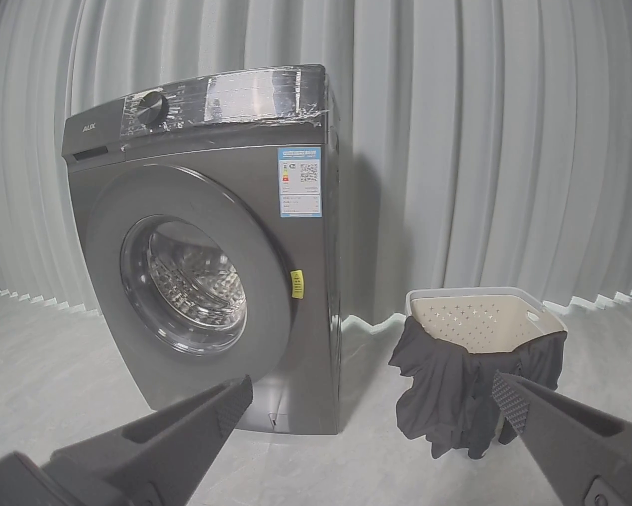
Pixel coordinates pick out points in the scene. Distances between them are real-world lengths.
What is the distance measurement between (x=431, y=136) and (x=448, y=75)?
0.24 metres

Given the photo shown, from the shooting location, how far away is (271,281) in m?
0.42

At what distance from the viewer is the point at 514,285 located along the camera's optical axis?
988 mm

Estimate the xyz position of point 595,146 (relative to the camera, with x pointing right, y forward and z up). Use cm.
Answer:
(124.6, 69.6, 50.0)

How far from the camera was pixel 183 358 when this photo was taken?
0.56 m

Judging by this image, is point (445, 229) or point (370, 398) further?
point (445, 229)

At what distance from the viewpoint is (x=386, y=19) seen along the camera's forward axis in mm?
682

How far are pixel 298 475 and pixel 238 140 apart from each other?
0.74 m

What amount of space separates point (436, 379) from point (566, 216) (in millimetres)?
1142

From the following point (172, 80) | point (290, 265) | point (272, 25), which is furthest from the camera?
point (172, 80)

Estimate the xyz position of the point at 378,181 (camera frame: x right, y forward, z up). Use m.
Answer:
(0.217, 0.880, 0.253)

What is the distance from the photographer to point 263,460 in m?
0.57

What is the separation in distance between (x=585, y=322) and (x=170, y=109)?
5.806 ft

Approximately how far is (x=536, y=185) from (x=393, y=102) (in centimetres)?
72.5

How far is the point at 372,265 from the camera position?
98.9cm

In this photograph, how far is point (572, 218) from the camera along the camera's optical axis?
2.808ft

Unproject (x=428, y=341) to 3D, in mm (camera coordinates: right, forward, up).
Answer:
(215, 459, -175)

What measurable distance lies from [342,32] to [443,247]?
89.1cm

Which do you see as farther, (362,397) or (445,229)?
(445,229)

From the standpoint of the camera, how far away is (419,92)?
0.81 m

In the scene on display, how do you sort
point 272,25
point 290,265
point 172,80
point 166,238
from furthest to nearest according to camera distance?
point 172,80
point 272,25
point 166,238
point 290,265

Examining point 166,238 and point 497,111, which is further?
point 497,111

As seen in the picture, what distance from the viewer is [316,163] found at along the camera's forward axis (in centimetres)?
38.9
